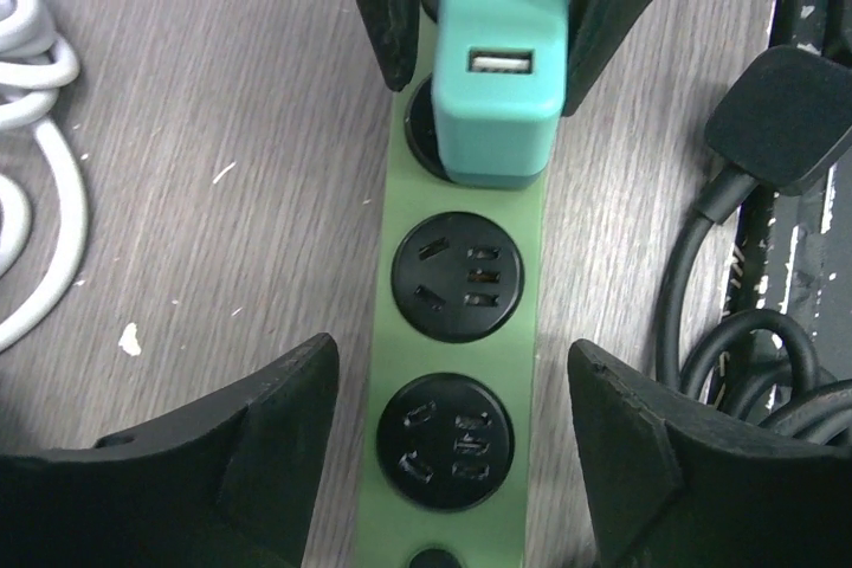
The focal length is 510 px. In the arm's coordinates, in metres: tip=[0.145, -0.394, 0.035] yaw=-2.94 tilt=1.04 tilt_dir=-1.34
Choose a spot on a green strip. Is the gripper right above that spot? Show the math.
Green strip: at (399, 529)
Spot straight below the gripper: (451, 348)
Error right in the image: about -0.013 m
Error up in the image: about -0.048 m
Image right, in the arm's axes = (cos(yaw), sin(yaw)) = (cos(-2.94), sin(-2.94)) = (-0.980, -0.200)
Image up, in the arm's axes = (-sin(yaw), cos(yaw)) = (0.200, -0.980)
Move = error right * image right + error up * image up = -0.013 * (-0.980, -0.200) + (-0.048) * (0.200, -0.980) = (0.003, 0.050) m
New position = tip + move = (0.145, -0.394) + (0.003, 0.050) = (0.148, -0.344) m
Distance to move = sqrt(0.003^2 + 0.050^2) = 0.050 m
Lined up (within 0.02 m)? 0.050 >= 0.02, so no
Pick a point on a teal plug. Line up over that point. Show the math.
Teal plug: at (499, 64)
Spot straight below the gripper: (451, 348)
Error right in the image: about 0.012 m
Error up in the image: about 0.052 m
Image right, in the arm's axes = (cos(yaw), sin(yaw)) = (cos(-2.94), sin(-2.94)) = (-0.980, -0.200)
Image up, in the arm's axes = (-sin(yaw), cos(yaw)) = (0.200, -0.980)
Move = error right * image right + error up * image up = 0.012 * (-0.980, -0.200) + 0.052 * (0.200, -0.980) = (-0.001, -0.053) m
New position = tip + move = (0.145, -0.394) + (-0.001, -0.053) = (0.144, -0.447) m
Distance to move = sqrt((-0.001)^2 + (-0.053)^2) = 0.053 m
Lined up before moving (within 0.02 m)? 0.053 >= 0.02, so no
